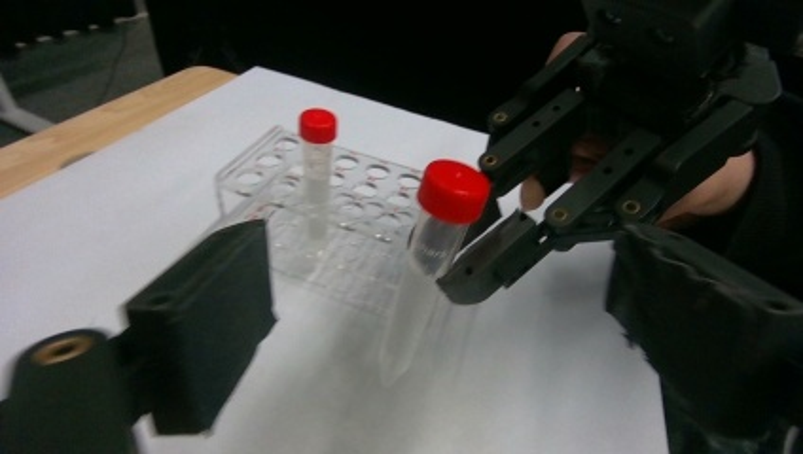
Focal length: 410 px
Operator: need width of the red cap @ column 455, row 188
I need it in centimeters. Roughly is fine. Reply in plain English.
Robot: Measured across, the red cap @ column 455, row 188 comes to 2 centimeters.
